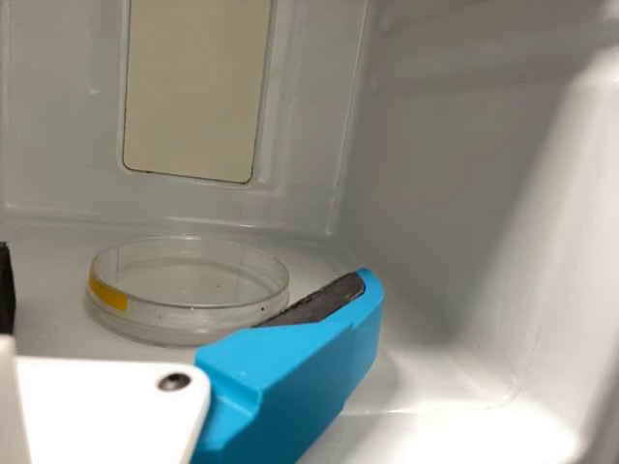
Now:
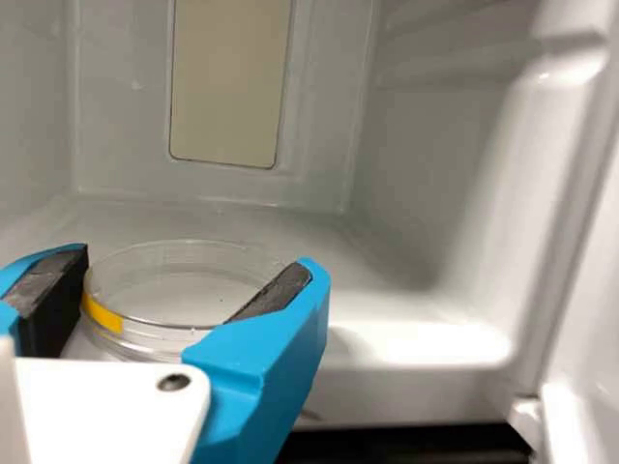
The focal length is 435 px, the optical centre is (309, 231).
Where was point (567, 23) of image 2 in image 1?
out of view
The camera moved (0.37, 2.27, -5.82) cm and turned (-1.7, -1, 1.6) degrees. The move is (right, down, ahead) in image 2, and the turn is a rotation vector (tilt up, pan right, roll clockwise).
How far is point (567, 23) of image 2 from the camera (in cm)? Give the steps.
Same point in image 1: out of view, so can't triangulate
Estimated depth ≈ 17.1 cm
